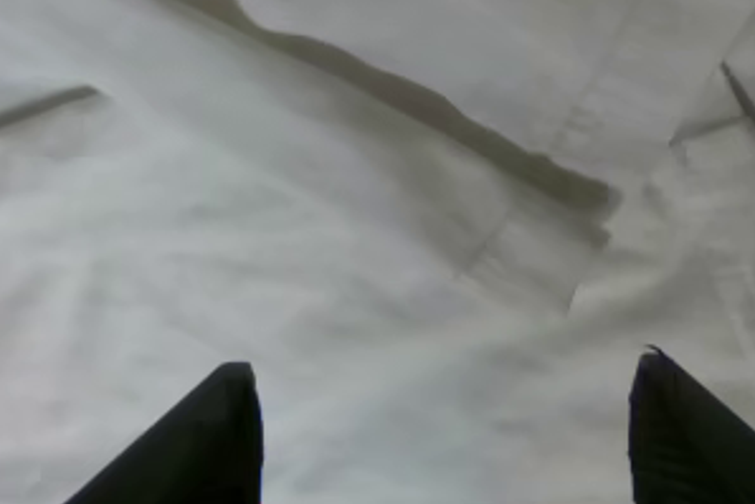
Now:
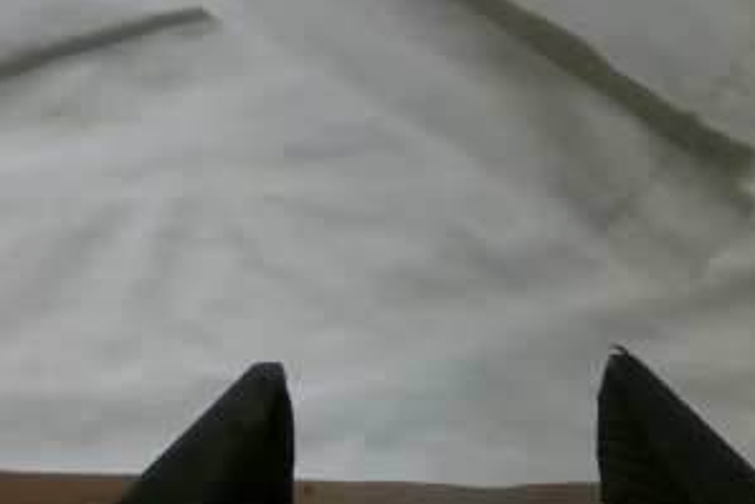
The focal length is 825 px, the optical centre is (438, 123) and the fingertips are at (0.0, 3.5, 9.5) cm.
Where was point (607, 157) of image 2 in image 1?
[466, 201]
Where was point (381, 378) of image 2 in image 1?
[301, 424]
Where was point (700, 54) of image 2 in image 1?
[541, 99]
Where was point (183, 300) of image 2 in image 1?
[111, 357]
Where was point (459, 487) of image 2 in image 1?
out of view
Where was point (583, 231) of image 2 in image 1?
[452, 272]
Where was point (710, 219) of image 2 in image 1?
[566, 254]
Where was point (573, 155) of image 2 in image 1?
[434, 201]
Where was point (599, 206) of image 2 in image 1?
[462, 248]
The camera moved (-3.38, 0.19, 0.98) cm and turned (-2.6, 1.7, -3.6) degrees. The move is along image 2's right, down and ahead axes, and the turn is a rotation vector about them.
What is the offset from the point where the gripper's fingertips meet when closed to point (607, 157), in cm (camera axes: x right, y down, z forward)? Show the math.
Same point in image 1: (466, 201)
Lens distortion: small
With the camera's turn undone = (466, 201) rotated by (2.6, -1.7, 3.6) degrees = (438, 164)
Disparity in x = 438 - 607 = -169 px
Pixels from centre = 438 - 438 = 0 px
Depth = (focal length * move right - pixels from centre * move ahead) / disparity = (825 * (-3.38) - 0 * 0.98) / (-169) = (-2788.5 - 0) / (-169) = -2788.5 / (-169) = 16.5 cm
Right of the camera = (x - centre x) * depth / focal length = (607 - 438) * 16.5 / 825 = 3.4 cm
Down from the camera = (y - centre y) * depth / focal length = (157 - 123) * 16.5 / 825 = 0.7 cm
Offset = (right, down, depth) - fingertips = (3.4, 0.7, 16.5) - (0.0, 3.5, 9.5) = (3.4, -2.8, 7.0) cm
Would closing now pinch that exact spot? no
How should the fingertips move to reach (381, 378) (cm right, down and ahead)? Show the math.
Same point in image 1: (301, 424)
Lens distortion: small
With the camera's turn undone = (301, 424) rotated by (2.6, -1.7, 3.6) degrees = (261, 374)
Disparity in x = 261 - 381 = -120 px
Pixels from centre = 261 - 438 = -177 px
Depth = (focal length * move right - pixels from centre * move ahead) / disparity = (825 * (-3.38) - (-177) * 0.98) / (-120) = (-2788.5 - (-173.46)) / (-120) = -2615.04 / (-120) = 21.8 cm
Right of the camera = (x - centre x) * depth / focal length = (381 - 438) * 21.8 / 825 = -1.5 cm
Down from the camera = (y - centre y) * depth / focal length = (378 - 123) * 21.8 / 825 = 6.7 cm
Offset = (right, down, depth) - fingertips = (-1.5, 6.7, 21.8) - (0.0, 3.5, 9.5) = (-1.5, 3.2, 12.3) cm
Would closing now pinch that exact spot? no
